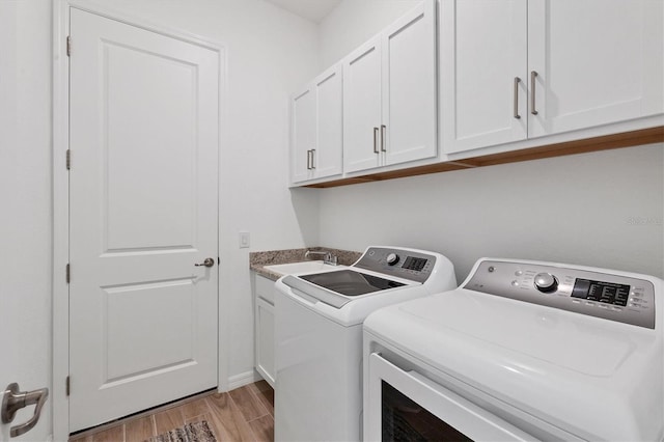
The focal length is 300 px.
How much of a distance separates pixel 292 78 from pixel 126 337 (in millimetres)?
2195

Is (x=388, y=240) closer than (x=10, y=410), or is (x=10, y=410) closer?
(x=10, y=410)

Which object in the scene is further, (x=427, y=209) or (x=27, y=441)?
(x=427, y=209)

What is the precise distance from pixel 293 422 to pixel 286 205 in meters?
1.53

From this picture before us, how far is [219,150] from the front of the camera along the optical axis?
2.14 m

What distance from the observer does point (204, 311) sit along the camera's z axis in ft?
6.88

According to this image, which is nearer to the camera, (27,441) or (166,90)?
(27,441)

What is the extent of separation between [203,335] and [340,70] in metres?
1.98

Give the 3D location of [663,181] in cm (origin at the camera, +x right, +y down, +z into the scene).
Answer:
(105, -13, 96)

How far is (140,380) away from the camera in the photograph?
6.19 ft

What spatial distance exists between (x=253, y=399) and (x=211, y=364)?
38 centimetres

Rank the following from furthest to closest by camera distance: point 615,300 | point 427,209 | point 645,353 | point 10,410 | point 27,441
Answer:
point 427,209, point 27,441, point 615,300, point 645,353, point 10,410

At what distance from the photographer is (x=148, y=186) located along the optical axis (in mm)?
1902

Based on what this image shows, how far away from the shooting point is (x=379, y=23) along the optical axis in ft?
6.47

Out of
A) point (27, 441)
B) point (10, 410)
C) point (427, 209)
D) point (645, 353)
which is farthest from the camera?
point (427, 209)

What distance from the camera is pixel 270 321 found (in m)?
2.01

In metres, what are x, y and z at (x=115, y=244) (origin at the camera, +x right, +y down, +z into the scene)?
(-1.30, 0.14, 1.81)

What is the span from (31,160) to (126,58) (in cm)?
99

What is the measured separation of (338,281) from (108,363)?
59.8 inches

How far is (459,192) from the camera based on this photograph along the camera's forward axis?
5.10ft

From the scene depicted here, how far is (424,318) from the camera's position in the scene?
906 mm

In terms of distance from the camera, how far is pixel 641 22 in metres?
0.79

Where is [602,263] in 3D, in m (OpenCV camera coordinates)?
(0.97, 0.15, 1.09)
